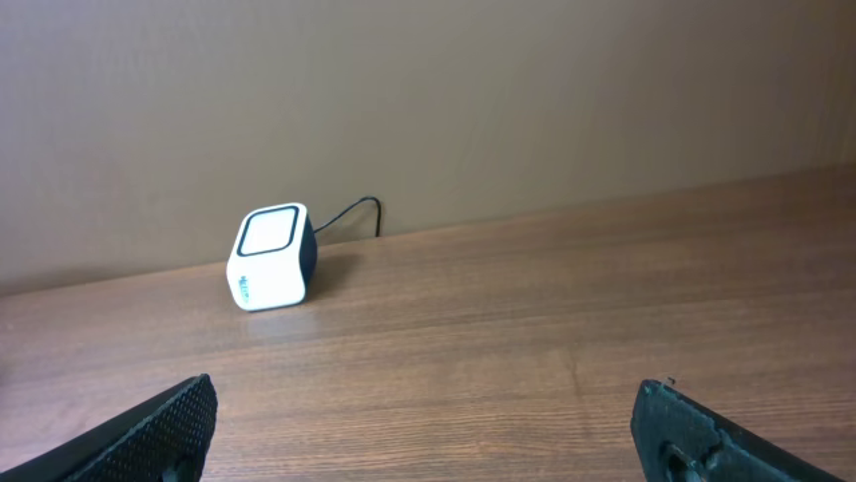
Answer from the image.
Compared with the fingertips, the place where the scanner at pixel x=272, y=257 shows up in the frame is higher.
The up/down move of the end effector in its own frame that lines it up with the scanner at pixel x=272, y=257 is 16 cm down.
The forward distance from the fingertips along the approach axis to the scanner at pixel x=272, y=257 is 37 cm.
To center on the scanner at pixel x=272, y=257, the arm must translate left.
